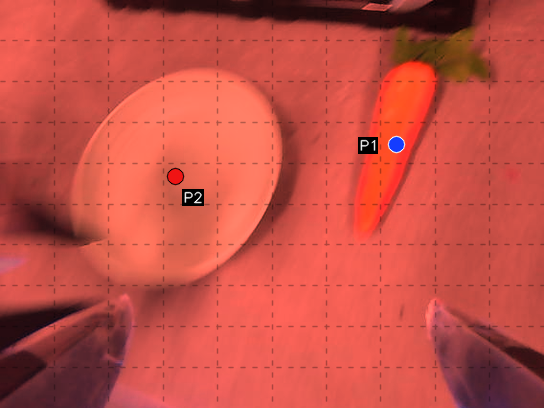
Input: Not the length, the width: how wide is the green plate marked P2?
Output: around 8.9 inches
